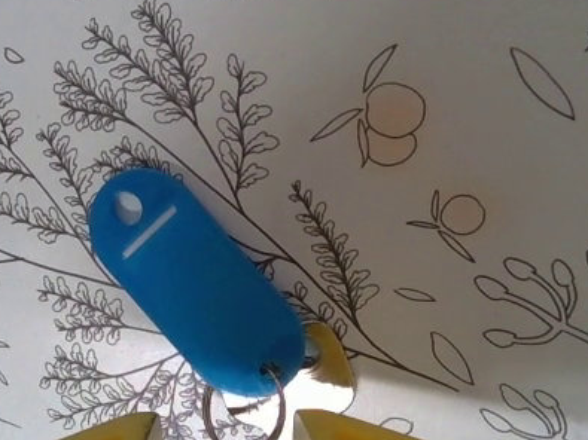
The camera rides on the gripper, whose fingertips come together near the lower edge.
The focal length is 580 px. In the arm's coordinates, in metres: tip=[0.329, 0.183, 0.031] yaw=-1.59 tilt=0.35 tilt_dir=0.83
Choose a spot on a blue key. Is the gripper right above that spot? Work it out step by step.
Blue key: pixel (194, 283)
Going straight down, the gripper lands at: (245, 396)
Offset right in the picture ≈ -0.009 m
Offset up in the picture ≈ 0.021 m
Picture right, in the arm's axes = (cos(yaw), sin(yaw)) = (cos(-1.59), sin(-1.59)) = (-0.019, -1.000)
Picture up, in the arm's axes = (-sin(yaw), cos(yaw)) = (1.000, -0.019)
Move = offset right × picture right + offset up × picture up = -0.009 × (-0.019, -1.000) + 0.021 × (1.000, -0.019) = (0.021, 0.009) m
Goal = tip + move = (0.329, 0.183) + (0.021, 0.009) = (0.350, 0.192) m
Length of the move = √(0.021² + 0.009²) = 0.023 m
Lined up (within 0.02 m)? 0.023 ≥ 0.02, so no
